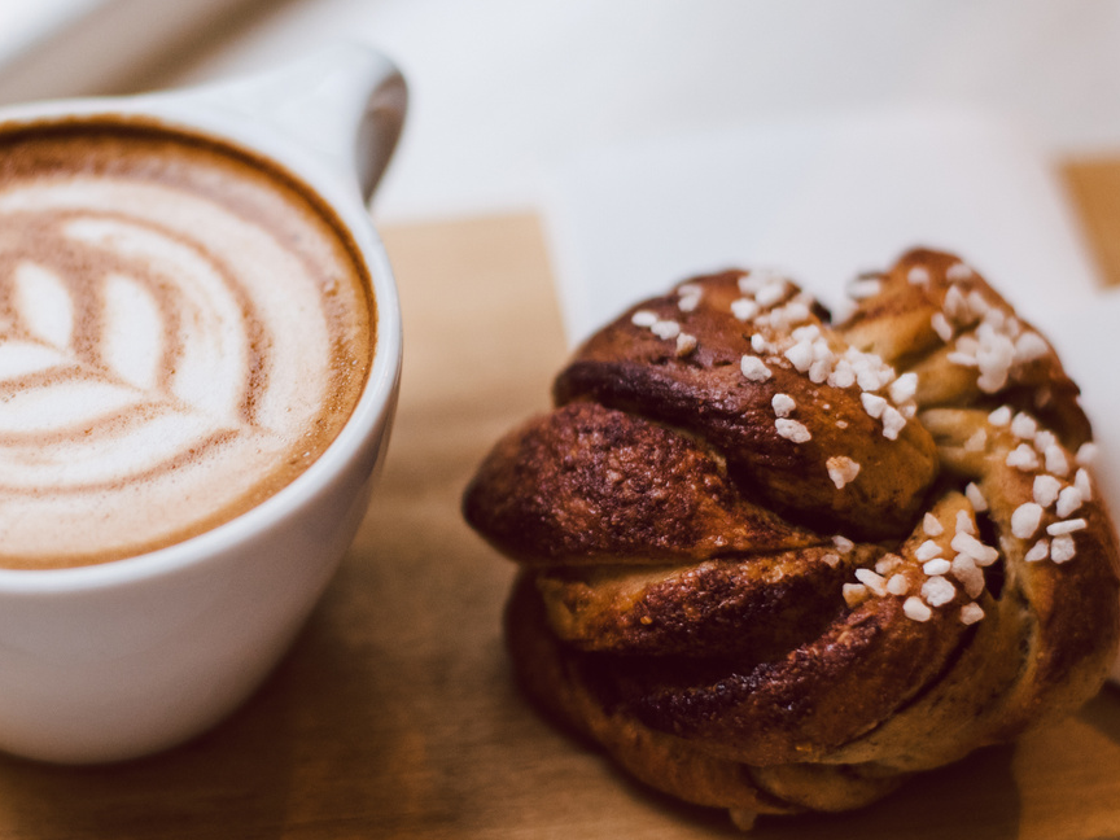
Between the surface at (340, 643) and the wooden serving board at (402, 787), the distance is 2.7 cm.
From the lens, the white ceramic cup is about 26.1 cm away.
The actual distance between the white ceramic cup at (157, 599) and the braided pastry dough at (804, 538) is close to 8.6 cm.
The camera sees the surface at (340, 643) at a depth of 31.6 cm.
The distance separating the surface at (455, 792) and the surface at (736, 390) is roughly 7.0 cm.
